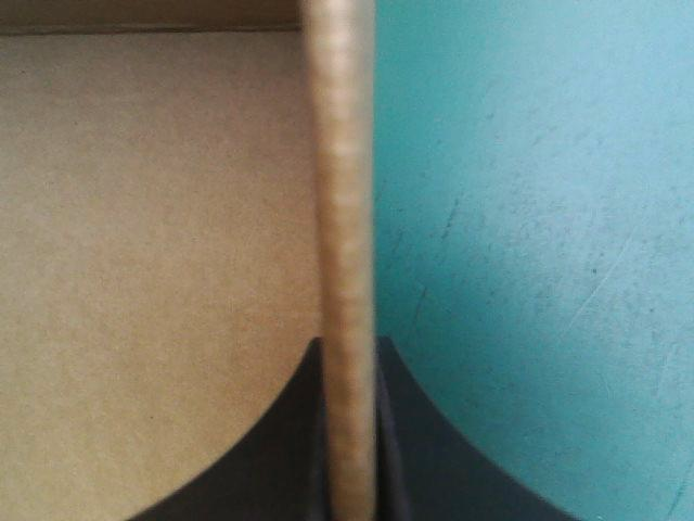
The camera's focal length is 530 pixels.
1. Tell me the distance between the camera and pixel <500, 310>. In m, please. Answer in a sentence.
The z-distance from the camera to pixel <500, 310> is 0.29 meters.
2. Tell me the distance between the camera and pixel <670, 254>. In m, please. Answer in a sentence.
The z-distance from the camera to pixel <670, 254> is 0.27 meters.
3. Tell me the distance between the camera and pixel <669, 74>. In m, please. Answer in a sentence.
The z-distance from the camera to pixel <669, 74> is 0.28 meters.
4. Tell me the distance between the camera and pixel <513, 286>. In m, please. Answer in a sentence.
The z-distance from the camera to pixel <513, 286> is 0.29 meters.
